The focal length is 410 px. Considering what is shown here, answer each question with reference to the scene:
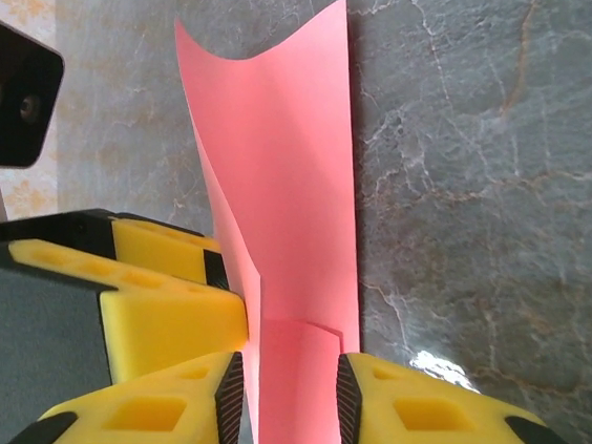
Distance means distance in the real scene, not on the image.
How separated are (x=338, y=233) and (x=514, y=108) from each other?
5.8cm

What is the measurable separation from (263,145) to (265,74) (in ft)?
0.09

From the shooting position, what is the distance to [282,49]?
0.459ft

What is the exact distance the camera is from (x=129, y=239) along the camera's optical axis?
15.9cm

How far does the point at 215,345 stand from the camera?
0.357 ft

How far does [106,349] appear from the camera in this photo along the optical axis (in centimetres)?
9.1

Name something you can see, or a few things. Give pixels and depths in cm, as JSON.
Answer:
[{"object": "paper", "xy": [286, 177], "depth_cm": 13.9}]

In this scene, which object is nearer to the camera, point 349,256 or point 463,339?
point 463,339

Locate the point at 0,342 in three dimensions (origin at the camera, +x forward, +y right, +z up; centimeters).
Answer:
(9.1, -6.6, -2.7)

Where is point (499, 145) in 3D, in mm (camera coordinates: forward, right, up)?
(86, 43, 16)

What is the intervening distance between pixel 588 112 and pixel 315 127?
0.07 metres

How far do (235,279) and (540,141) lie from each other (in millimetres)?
88

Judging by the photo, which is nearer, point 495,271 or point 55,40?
point 495,271

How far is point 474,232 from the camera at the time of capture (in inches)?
3.59

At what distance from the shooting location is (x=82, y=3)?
39.7 centimetres

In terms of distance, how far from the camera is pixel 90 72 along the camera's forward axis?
1.245 feet

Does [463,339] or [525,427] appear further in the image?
[463,339]

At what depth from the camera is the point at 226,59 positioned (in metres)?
0.17
